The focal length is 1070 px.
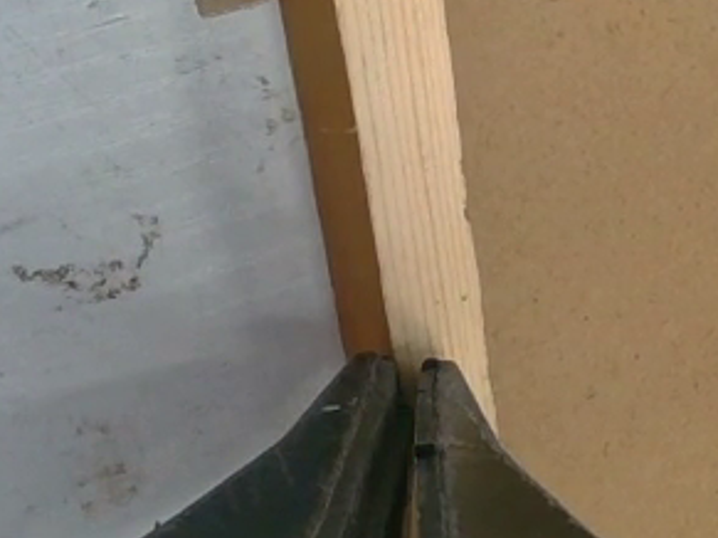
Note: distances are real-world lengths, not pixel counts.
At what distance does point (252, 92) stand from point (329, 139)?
13 mm

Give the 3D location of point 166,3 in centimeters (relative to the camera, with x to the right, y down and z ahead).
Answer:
(-2.5, -3.5, 14.2)

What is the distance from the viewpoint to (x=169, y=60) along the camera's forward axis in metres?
0.144

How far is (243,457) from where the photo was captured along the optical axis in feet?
0.543

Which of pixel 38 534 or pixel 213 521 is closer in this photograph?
pixel 213 521

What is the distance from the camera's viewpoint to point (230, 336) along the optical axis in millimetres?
159

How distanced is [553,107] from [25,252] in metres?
0.078

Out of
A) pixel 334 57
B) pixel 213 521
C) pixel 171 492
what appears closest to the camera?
pixel 213 521

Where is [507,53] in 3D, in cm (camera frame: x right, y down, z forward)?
(2.2, -3.2, 15.5)

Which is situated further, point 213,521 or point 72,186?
point 72,186

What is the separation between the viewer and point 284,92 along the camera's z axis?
0.151 m

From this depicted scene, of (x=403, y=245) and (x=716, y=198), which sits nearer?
(x=403, y=245)

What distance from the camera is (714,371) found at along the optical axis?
184 millimetres

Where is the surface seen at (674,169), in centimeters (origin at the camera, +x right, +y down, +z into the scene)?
(5.2, -1.6, 17.0)

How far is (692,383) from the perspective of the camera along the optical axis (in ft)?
0.603

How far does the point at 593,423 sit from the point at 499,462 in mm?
83

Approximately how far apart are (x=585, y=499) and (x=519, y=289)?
43 mm

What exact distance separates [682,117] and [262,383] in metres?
0.078

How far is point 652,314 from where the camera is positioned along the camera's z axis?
0.177 metres

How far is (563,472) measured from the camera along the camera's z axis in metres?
0.181

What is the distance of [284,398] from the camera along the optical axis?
0.166 m

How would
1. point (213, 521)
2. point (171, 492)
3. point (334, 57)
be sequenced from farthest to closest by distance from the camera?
point (171, 492) > point (334, 57) > point (213, 521)

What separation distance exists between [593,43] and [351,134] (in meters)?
0.043
